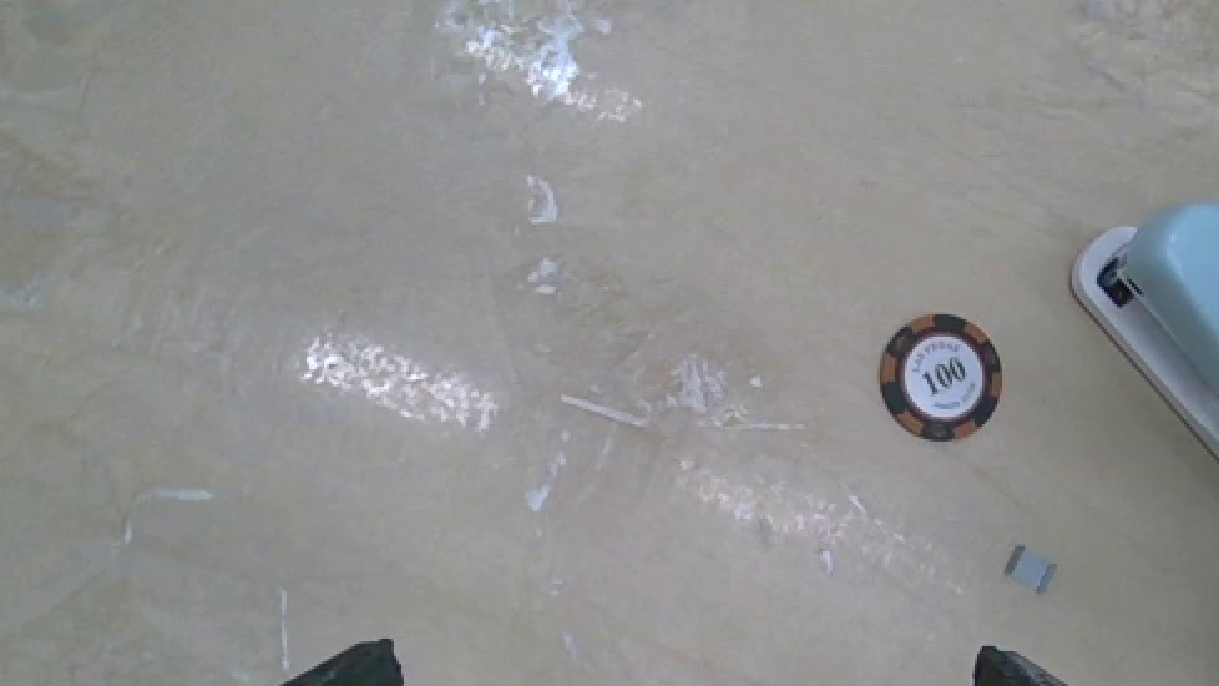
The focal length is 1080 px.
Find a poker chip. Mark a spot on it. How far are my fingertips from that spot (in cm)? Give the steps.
Where the fingertips would meet: pixel (686, 669), depth ≈ 14.8 cm
Poker chip: pixel (936, 357), depth ≈ 33.7 cm
Forward = object depth - fingertip depth = 33.7 - 14.8 = 18.9 cm
Right of the fingertips ≈ 6.8 cm
Down from the fingertips ≈ -6.7 cm
Straight-line distance = √(forward² + right² + down²) = √(18.9² + 6.8² + (-6.7)²) = 21.2 cm
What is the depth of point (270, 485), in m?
0.303
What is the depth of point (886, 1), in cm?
34.0
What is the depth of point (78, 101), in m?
0.296
